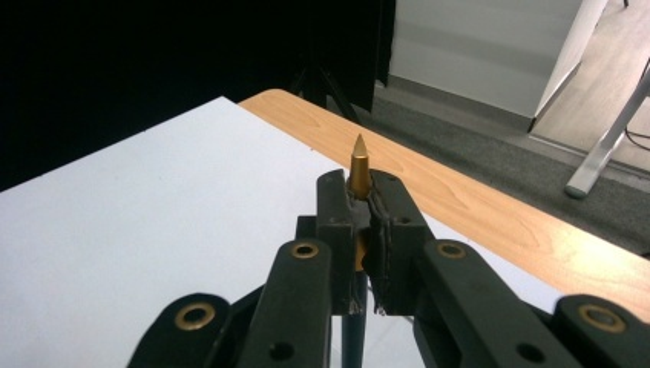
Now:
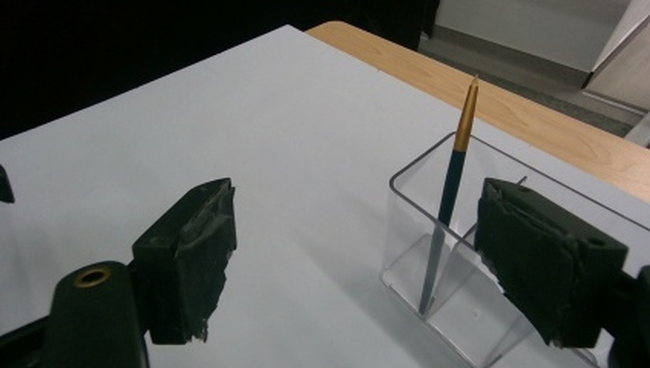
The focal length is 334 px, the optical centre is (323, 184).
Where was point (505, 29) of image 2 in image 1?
[453, 79]
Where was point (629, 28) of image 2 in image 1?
[560, 78]
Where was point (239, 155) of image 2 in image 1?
[144, 266]
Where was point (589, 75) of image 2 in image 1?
[532, 121]
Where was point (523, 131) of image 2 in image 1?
[463, 215]
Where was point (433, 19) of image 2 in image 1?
[386, 70]
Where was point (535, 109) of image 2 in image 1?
[475, 188]
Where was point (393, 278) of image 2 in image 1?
out of view
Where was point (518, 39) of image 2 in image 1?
[466, 87]
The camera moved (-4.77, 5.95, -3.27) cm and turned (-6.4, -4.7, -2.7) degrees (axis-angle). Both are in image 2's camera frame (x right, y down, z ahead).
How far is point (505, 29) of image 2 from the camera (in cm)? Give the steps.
In image 1: (453, 79)
Lens distortion: small
Corrected for the turn = (453, 79) rotated by (6.4, 4.7, 2.7) degrees = (498, 39)
Parallax in y = 39 - 29 = 10 px
Pixels from centre = 39 - 184 = -145 px
Depth = (focal length * move down - pixels from centre * move ahead) / parallax = (334 * 5.95 - (-145) * (-3.27)) / 10 = (1987.3 - 474.15) / 10 = 1513.15 / 10 = 151.3 cm
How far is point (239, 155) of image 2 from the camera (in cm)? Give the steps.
In image 1: (144, 266)
Lens distortion: small
Corrected for the turn = (144, 266) rotated by (6.4, 4.7, 2.7) degrees = (178, 218)
Parallax in y = 218 - 155 = 63 px
Pixels from centre = 218 - 184 = 34 px
Depth = (focal length * move down - pixels from centre * move ahead) / parallax = (334 * 5.95 - 34 * (-3.27)) / 63 = (1987.3 - (-111.18)) / 63 = 2098.48 / 63 = 33.3 cm
